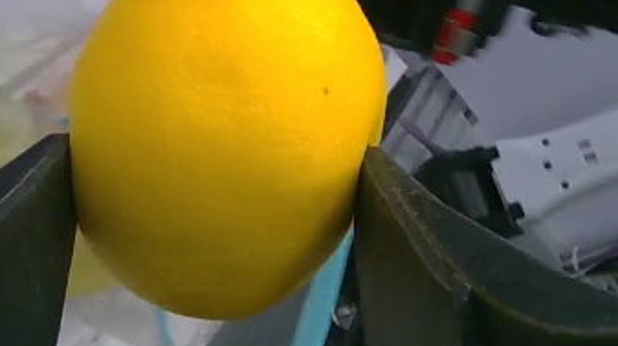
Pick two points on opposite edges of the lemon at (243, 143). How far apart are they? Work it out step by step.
Actual size ≈ 6.2 cm
Edges: (107, 7), (340, 240)
Apparent size = √((340 − 107)² + (240 − 7)²) = 330 px
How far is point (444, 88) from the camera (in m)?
0.884
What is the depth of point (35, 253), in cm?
11.6
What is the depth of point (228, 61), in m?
0.119
